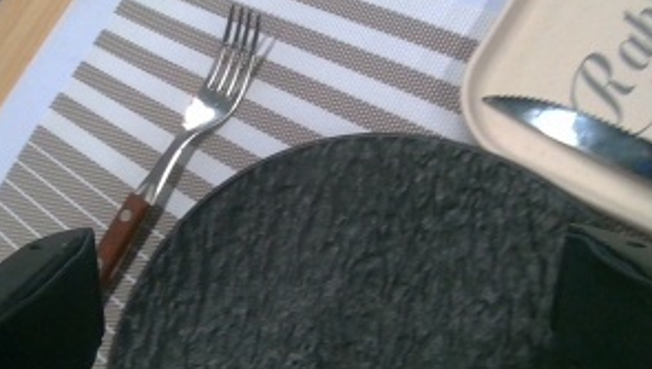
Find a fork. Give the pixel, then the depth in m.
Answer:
[195, 129], 0.239 m

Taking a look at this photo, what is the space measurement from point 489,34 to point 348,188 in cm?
8.6

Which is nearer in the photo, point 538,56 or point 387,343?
point 387,343

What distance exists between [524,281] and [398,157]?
0.062 meters

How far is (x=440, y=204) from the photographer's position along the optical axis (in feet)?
0.603

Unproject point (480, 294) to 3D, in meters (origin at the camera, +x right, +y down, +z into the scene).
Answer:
(0.055, 0.040, 0.175)

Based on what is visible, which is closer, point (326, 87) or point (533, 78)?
point (533, 78)

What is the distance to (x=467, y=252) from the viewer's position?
0.586 ft

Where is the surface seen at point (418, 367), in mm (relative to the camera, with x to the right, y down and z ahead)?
(34, 67, 175)

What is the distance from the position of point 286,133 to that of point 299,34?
5.3 cm

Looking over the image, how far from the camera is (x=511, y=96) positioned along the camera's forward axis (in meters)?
0.204

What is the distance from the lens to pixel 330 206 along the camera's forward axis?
194 mm

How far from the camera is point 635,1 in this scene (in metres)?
0.206

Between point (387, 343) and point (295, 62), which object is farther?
point (295, 62)

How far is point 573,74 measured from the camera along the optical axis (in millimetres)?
202

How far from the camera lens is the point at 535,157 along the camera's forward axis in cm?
19.5

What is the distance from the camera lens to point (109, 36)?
27.5 cm

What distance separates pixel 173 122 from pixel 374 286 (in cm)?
13.5
